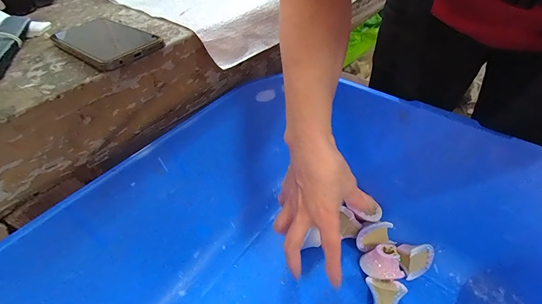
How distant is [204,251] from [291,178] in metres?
0.18

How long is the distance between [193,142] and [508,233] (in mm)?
409

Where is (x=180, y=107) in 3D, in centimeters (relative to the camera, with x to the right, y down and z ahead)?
(-12.2, -6.0, 39.2)

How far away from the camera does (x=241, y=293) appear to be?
381 millimetres

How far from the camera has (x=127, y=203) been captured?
333 millimetres

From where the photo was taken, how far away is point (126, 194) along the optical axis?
0.33 m

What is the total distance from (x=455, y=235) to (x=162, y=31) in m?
0.48

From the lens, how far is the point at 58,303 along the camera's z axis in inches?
11.79

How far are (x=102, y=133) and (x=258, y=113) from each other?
0.21m

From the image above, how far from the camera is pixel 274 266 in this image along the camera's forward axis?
1.331ft

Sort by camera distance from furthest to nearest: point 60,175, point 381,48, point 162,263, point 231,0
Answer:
1. point 231,0
2. point 381,48
3. point 162,263
4. point 60,175

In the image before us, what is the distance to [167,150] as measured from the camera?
1.167 feet

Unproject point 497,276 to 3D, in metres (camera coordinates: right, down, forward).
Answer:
(0.285, 0.156, 0.365)

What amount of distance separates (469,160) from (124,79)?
42.8 cm

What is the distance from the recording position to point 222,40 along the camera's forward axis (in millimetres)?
384

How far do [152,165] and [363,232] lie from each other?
291 mm

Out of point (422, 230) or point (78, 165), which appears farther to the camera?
point (422, 230)

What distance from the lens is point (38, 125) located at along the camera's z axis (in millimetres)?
282

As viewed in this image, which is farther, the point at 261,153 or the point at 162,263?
the point at 261,153

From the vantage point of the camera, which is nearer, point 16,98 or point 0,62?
point 16,98

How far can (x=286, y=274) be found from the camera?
1.297 ft

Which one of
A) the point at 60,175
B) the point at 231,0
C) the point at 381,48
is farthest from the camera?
the point at 231,0

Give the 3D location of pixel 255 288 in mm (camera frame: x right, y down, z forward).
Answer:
(-20, 181, 385)
